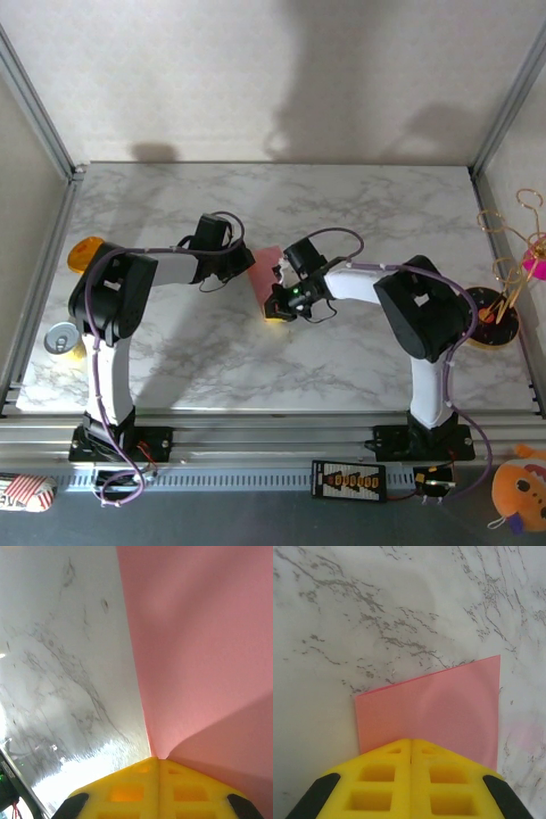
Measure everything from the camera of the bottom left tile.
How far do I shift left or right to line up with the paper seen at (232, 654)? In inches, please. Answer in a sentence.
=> For the fingers to line up with the paper seen at (232, 654), the hand should shift 0.7 inches to the right.
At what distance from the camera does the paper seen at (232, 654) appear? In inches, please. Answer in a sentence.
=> Seen from the camera, the paper seen at (232, 654) lies at a depth of 2.3 inches.
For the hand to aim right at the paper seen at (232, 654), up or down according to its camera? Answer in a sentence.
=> Judging by the wrist camera, the tool tip reaches alignment with the paper seen at (232, 654) by moving up.
